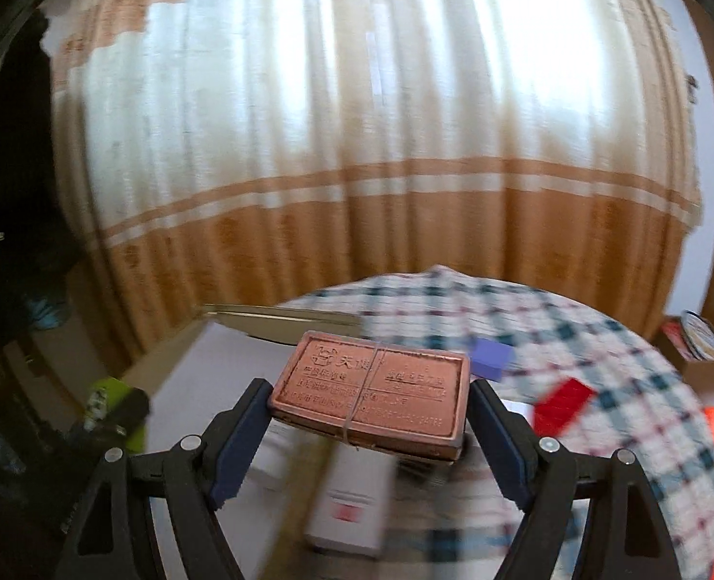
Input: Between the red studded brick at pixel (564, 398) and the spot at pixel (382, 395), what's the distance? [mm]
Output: approx. 184 mm
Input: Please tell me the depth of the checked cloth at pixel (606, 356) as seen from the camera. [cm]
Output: approx. 22.4 cm
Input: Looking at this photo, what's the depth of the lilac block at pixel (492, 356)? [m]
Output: approx. 0.253 m
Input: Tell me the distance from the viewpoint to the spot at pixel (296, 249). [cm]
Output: approx. 66.1 cm
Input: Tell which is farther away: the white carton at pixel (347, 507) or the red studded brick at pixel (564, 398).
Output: the red studded brick
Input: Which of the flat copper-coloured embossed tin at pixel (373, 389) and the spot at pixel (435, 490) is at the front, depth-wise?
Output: the flat copper-coloured embossed tin at pixel (373, 389)
